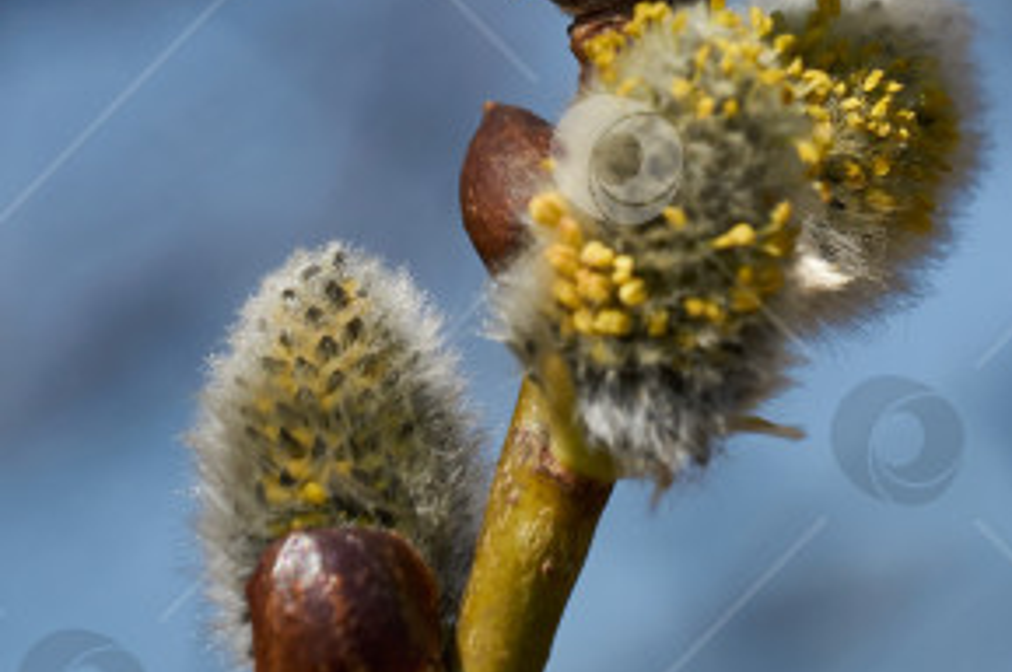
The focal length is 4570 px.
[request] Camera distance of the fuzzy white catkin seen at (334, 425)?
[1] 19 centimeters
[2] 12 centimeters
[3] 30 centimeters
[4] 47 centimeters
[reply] 1
